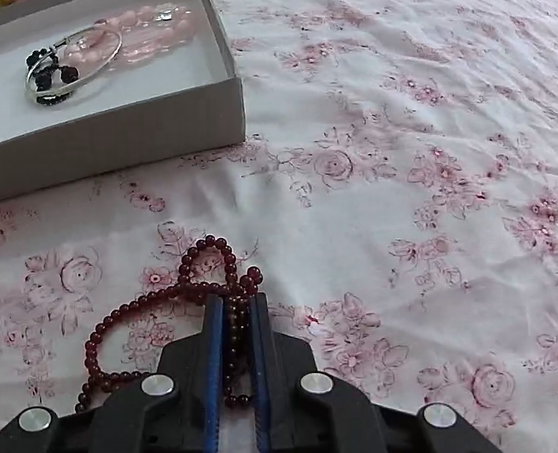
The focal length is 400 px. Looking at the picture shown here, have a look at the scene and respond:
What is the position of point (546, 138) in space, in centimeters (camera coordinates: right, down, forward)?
(15.3, -4.7, 18.4)

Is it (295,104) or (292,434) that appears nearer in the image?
(292,434)

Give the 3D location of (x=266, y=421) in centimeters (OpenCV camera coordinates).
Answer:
(-0.2, 3.7, 6.8)

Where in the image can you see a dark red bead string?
(128, 310)

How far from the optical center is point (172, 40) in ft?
0.748

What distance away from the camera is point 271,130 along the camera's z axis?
184 mm

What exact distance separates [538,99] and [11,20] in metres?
0.407

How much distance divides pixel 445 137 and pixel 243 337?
135 mm

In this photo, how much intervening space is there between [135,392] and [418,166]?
0.148m

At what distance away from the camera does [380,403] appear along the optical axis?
4.46 inches

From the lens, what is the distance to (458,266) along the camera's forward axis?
0.461ft

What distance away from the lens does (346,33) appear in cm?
24.0

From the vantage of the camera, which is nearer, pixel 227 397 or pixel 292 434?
pixel 292 434

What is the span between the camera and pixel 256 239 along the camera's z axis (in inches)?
5.87

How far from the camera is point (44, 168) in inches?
5.97

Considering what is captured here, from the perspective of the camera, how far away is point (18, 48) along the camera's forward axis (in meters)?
0.250

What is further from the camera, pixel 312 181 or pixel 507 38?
pixel 507 38

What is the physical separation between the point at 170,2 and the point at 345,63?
0.152 m
